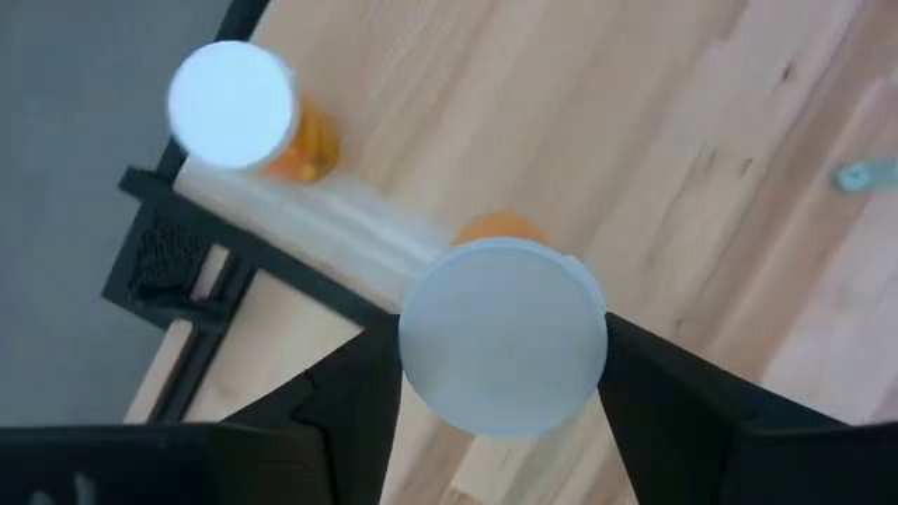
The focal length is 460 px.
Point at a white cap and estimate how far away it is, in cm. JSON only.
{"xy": [232, 103], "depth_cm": 15.7}
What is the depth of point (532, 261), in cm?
8.8
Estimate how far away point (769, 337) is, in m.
0.355
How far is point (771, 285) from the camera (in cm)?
35.4
